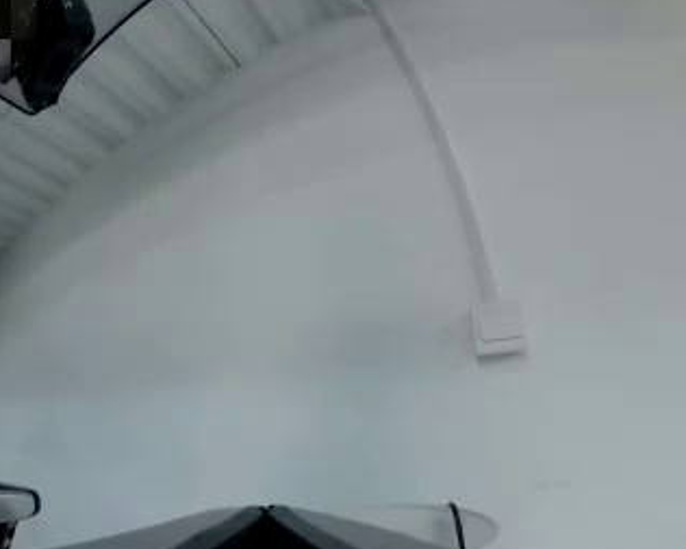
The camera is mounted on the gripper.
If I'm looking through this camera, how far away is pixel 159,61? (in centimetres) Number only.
123.6
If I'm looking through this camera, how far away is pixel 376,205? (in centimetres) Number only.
78.8
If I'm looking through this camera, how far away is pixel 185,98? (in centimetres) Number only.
142.9
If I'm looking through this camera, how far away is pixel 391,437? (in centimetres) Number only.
56.6
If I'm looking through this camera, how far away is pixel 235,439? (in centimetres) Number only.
65.5
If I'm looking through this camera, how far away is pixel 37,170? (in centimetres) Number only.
155.2
